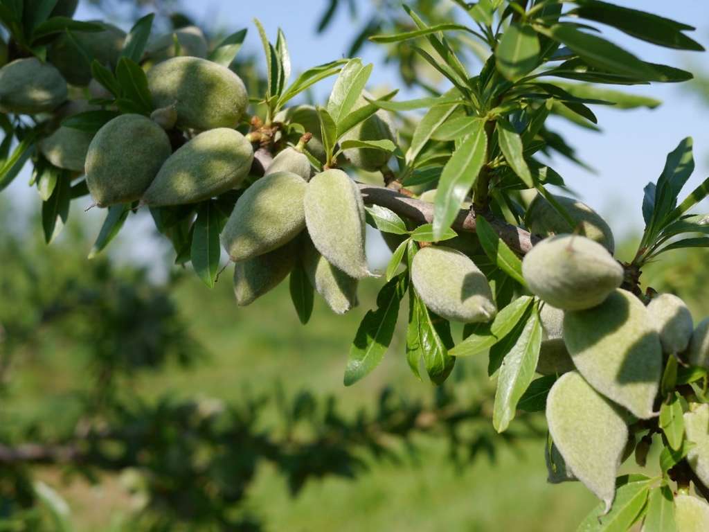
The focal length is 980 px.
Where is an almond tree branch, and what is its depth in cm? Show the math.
Location: (459, 224)
Endpoints: (359, 190), (535, 242)
Size in the image = √((535 − 359)² + (242 − 190)²) = 184 px
Actual size ≈ 6.2 cm
Depth = focal length × actual size ÷ size in the image = 980 × 6.2 ÷ 184 = 33.0 cm
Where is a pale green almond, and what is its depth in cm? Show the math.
Location: (586, 434)
Endpoints: (563, 375), (612, 502)
Size in the image = √((612 − 563)² + (502 − 375)²) = 136 px
Actual size ≈ 4.0 cm
Depth = focal length × actual size ÷ size in the image = 980 × 4.0 ÷ 136 = 28.8 cm
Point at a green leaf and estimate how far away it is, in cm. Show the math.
Location: (516, 373)
Endpoints: (496, 429), (537, 310)
Size in the image = √((537 − 496)² + (429 − 310)²) = 126 px
Actual size ≈ 3.9 cm
Depth = focal length × actual size ÷ size in the image = 980 × 3.9 ÷ 126 = 30.3 cm
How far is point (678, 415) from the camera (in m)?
0.288
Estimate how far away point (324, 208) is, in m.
0.307
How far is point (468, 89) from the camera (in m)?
0.315
